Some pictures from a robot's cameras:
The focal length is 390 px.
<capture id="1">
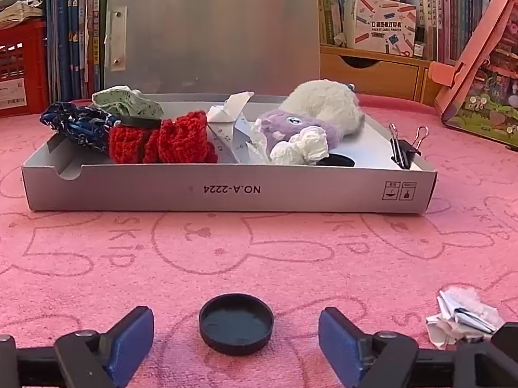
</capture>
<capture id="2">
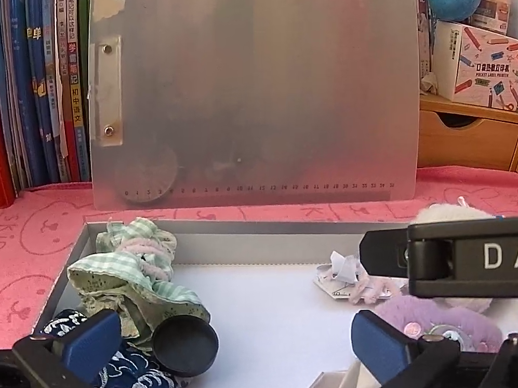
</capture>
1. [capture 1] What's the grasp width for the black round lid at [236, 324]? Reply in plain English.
From the image, the width of the black round lid at [236, 324] is estimated at 33 mm.
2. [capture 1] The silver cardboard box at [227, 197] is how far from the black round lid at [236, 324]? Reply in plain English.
A straight line from the black round lid at [236, 324] to the silver cardboard box at [227, 197] would be 107 mm long.
